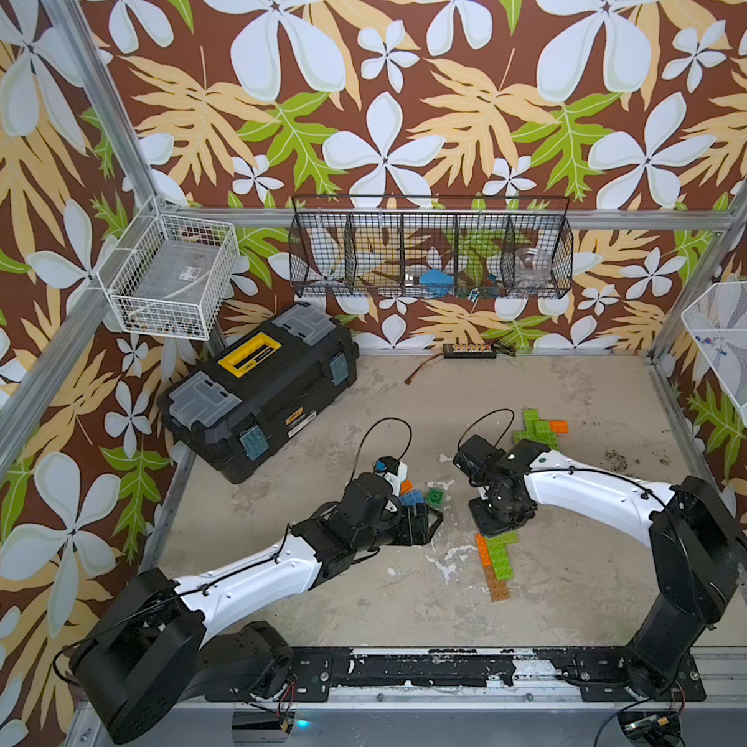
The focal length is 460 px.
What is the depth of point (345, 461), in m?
1.021
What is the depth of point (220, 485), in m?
0.979
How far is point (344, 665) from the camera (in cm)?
77.0
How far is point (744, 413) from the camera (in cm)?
73.2
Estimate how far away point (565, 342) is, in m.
1.255
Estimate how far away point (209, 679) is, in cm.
53.4
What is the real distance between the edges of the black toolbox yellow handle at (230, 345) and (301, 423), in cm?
22.5
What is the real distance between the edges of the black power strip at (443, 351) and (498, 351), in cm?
14.8
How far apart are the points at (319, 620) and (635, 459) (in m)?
0.749
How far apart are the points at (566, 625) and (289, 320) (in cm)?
84.2
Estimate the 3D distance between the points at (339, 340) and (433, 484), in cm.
38.3
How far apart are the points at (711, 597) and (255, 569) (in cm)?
48.7
